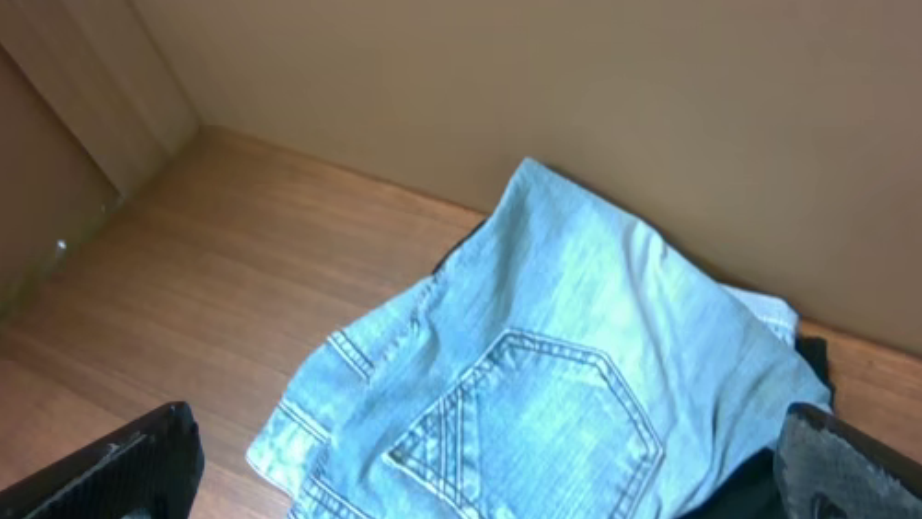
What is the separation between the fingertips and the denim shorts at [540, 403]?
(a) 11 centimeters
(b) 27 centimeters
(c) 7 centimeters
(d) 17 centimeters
(b) 27 centimeters
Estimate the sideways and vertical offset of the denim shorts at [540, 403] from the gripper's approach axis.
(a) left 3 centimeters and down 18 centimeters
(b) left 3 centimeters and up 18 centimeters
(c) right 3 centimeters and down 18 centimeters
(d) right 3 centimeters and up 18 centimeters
(c) right 3 centimeters and down 18 centimeters
